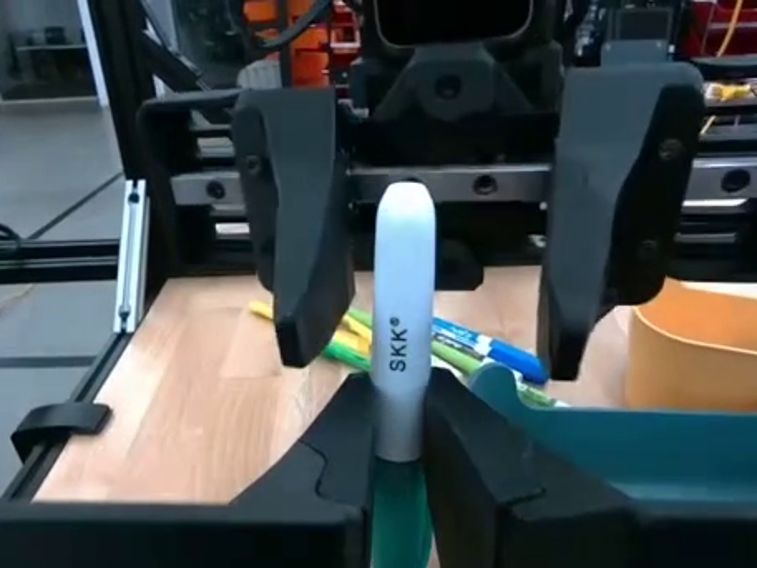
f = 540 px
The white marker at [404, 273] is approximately 10 mm in width.
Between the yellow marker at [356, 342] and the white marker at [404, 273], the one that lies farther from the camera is the yellow marker.
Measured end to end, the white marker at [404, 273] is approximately 49 mm.
